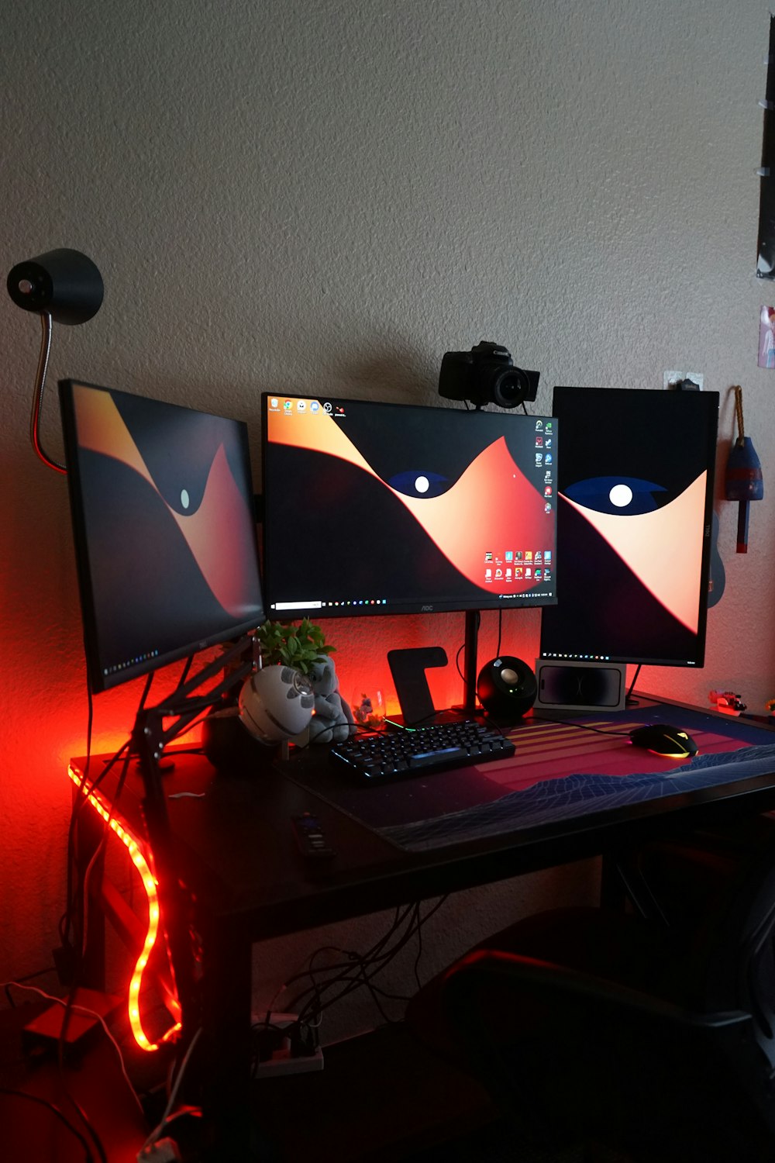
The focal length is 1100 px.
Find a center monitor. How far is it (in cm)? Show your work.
Position in the image: (404, 507)
Edge pixels: (265, 500), (556, 514)
Apparent size = √((556 − 265)² + (514 − 500)²) = 291 px
True size ≈ 50.5 cm
Distance = focal length × true size ÷ apparent size = 1100 × 50.5 ÷ 291 = 190.9 cm
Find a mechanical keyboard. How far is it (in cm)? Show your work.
Position in the image: (421, 749)
Edge pixels: (332, 758), (511, 742)
Apparent size = √((511 − 332)² + (758 − 742)²) = 180 px
True size ≈ 27.5 cm
Distance = focal length × true size ÷ apparent size = 1100 × 27.5 ÷ 180 = 168.1 cm
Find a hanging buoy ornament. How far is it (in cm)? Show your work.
Position in the image: (742, 474)
Edge pixels: (738, 385), (745, 553)
Apparent size = √((745 − 738)² + (553 − 385)²) = 168 px
True size ≈ 37.5 cm
Distance = focal length × true size ÷ apparent size = 1100 × 37.5 ÷ 168 = 245.5 cm
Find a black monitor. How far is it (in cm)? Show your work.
Position in the image: (157, 529)
Edge pixels: (141, 397), (173, 660)
Apparent size = √((173 − 141)² + (660 − 397)²) = 265 px
True size ≈ 35.2 cm
Distance = focal length × true size ÷ apparent size = 1100 × 35.2 ÷ 265 = 146.1 cm
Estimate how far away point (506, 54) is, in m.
2.147
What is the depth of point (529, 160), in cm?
219.4
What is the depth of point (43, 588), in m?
1.762
